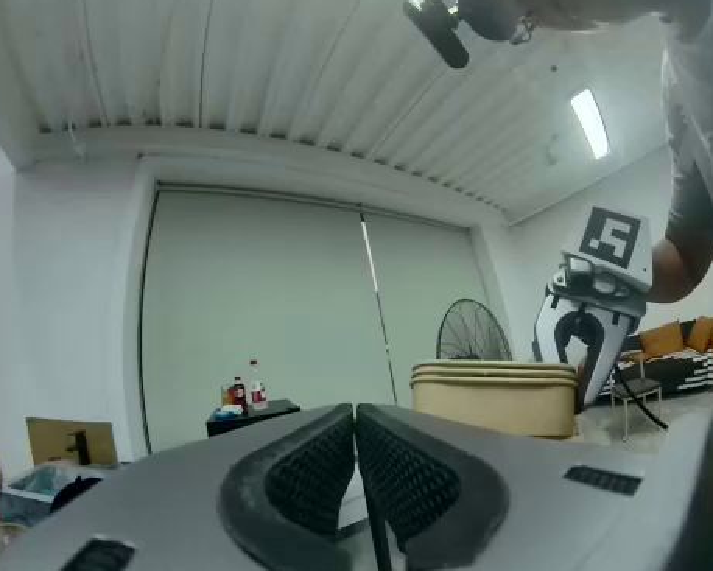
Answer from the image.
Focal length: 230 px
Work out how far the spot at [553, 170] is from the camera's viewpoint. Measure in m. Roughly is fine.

Depth: 2.2 m.

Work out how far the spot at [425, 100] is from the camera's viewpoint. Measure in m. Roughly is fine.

Depth: 1.5 m.

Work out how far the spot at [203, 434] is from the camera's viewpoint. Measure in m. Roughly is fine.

Depth: 1.1 m.

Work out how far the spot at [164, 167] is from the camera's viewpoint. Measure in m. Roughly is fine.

Depth: 1.3 m.

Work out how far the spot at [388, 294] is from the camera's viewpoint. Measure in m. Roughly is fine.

Depth: 1.9 m.

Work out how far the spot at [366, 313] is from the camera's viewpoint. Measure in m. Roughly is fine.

Depth: 1.8 m.

